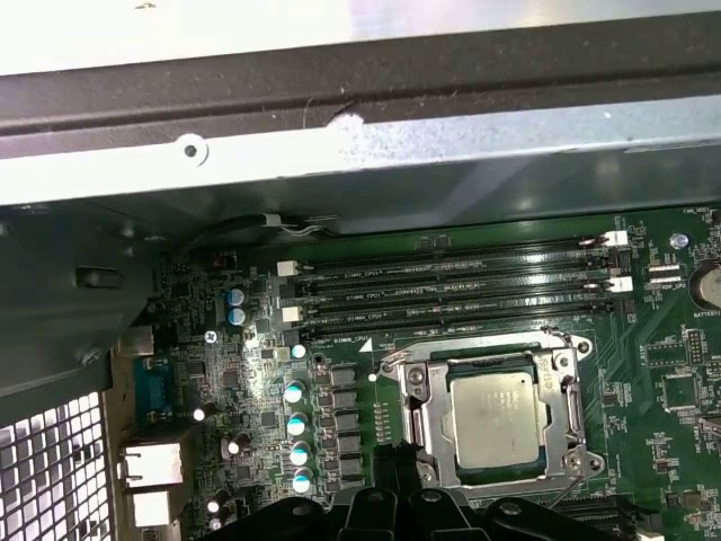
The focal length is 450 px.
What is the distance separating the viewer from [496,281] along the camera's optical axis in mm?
212

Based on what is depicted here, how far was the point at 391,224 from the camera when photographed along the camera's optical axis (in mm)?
198

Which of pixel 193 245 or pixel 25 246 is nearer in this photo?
pixel 25 246

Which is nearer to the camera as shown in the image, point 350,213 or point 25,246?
point 25,246

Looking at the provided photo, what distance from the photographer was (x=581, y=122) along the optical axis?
6.5 centimetres

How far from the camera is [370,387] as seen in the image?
0.696ft

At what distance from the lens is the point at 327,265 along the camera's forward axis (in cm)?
21.2

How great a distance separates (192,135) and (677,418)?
9.73 inches

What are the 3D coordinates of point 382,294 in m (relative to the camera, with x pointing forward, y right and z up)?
(0.212, 0.011, -0.008)

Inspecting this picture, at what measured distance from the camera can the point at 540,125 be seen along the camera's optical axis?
0.065 m

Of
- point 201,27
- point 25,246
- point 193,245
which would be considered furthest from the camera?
point 193,245

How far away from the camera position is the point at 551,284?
21.1 centimetres

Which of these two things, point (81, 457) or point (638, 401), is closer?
point (81, 457)

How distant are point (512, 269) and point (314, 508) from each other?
149 mm

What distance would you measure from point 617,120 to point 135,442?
201mm

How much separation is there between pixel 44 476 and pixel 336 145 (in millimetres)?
150

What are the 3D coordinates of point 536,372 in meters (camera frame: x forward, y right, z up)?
(0.205, 0.082, -0.044)

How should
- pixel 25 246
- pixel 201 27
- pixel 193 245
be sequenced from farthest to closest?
pixel 193 245 > pixel 25 246 > pixel 201 27

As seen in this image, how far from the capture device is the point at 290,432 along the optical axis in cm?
20.3

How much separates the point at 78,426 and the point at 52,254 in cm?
8.0

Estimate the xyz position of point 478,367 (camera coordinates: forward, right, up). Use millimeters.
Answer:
(208, 56, -42)

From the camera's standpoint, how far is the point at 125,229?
14.2 cm

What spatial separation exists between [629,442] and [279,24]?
0.770 ft
